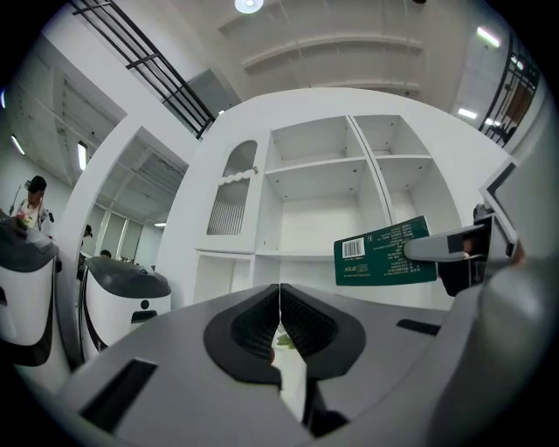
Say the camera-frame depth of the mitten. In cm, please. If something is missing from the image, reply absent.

absent

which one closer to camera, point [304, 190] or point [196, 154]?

Point [304, 190].

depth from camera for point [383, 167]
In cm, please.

About 39.8 cm.

